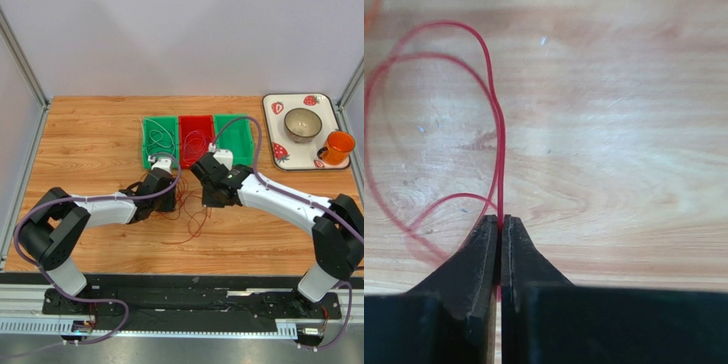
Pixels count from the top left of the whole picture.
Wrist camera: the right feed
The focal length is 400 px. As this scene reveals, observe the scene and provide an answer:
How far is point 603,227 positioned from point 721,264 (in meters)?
0.07

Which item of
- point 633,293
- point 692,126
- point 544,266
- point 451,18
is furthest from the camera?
point 692,126

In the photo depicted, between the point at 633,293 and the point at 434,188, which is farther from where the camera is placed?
the point at 434,188

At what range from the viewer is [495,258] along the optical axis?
3.95 inches

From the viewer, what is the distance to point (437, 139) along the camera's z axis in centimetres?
22.0

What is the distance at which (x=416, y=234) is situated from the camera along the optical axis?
0.788 feet

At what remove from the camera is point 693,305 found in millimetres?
35

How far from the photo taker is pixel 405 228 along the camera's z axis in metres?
0.24

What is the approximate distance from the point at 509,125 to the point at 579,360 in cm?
19.4

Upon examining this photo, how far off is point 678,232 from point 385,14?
0.672ft

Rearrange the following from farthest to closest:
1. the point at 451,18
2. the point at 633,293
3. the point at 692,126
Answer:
the point at 692,126, the point at 451,18, the point at 633,293

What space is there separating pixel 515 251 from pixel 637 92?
0.14 m

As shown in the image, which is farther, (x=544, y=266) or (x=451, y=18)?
(x=451, y=18)

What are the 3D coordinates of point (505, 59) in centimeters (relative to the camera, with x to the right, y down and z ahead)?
(-2.2, -6.5, 20.7)

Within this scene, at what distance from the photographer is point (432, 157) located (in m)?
0.22

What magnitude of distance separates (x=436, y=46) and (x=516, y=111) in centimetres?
5.4

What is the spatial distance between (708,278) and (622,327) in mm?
242

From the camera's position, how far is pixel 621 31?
0.20 meters

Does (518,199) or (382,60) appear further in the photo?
(518,199)

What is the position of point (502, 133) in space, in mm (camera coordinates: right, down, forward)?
(-25, -27, 220)

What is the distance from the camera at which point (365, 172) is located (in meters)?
0.23

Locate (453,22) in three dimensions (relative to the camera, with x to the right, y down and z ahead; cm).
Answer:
(-4.8, -8.3, 20.0)

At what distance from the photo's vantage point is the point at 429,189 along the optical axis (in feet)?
0.76
